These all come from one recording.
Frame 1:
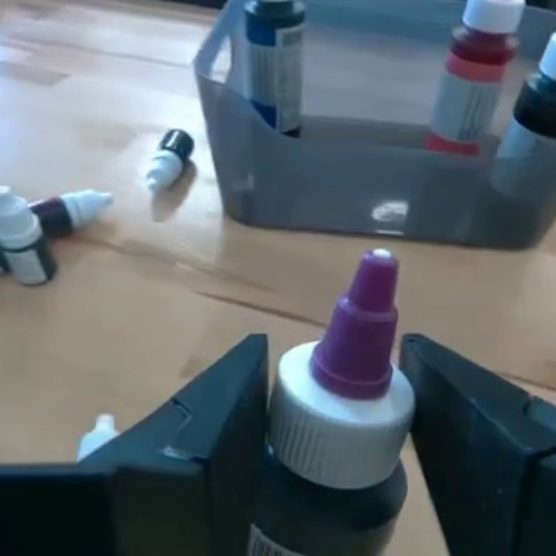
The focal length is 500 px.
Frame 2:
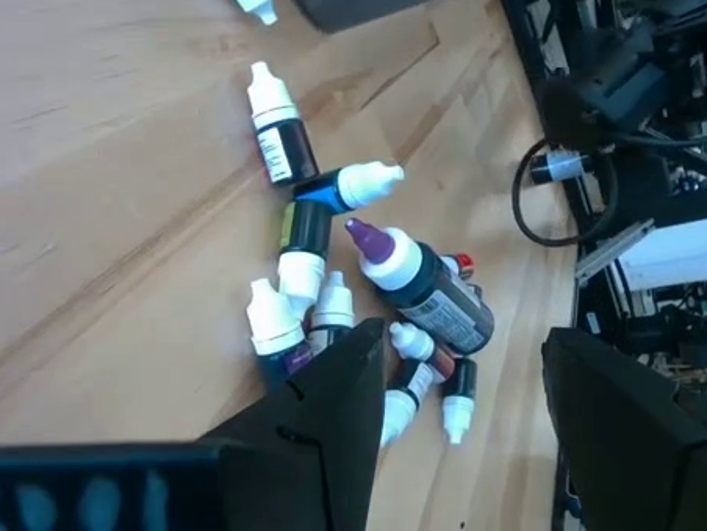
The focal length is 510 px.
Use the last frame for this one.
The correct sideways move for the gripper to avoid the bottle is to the right.
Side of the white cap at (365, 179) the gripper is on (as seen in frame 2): right
